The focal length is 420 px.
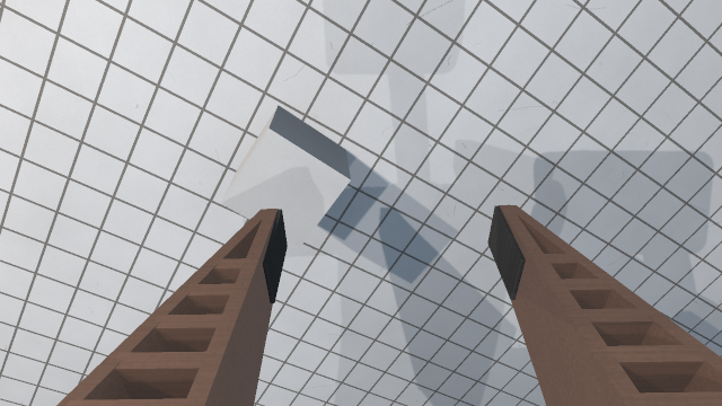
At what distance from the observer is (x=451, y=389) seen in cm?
26.8

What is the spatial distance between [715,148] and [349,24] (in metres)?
0.190

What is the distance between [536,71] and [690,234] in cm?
13.6

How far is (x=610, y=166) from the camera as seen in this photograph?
0.679ft

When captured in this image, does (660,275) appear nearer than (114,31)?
No

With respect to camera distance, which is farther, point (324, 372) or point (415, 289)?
point (324, 372)

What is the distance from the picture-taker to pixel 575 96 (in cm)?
19.0

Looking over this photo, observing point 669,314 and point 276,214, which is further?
point 669,314

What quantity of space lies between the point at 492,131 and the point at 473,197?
3.4 centimetres

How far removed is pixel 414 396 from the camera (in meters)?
0.268

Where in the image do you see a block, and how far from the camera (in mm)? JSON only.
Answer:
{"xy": [290, 175], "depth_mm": 157}

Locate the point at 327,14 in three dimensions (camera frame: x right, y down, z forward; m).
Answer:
(-0.013, -0.075, 0.166)

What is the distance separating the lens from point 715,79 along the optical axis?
192mm

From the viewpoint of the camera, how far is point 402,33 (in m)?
0.172

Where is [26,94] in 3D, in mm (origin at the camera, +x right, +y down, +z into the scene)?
(-136, -44, 170)

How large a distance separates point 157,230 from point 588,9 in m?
0.216

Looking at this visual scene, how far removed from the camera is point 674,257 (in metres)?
0.236

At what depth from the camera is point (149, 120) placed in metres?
0.179
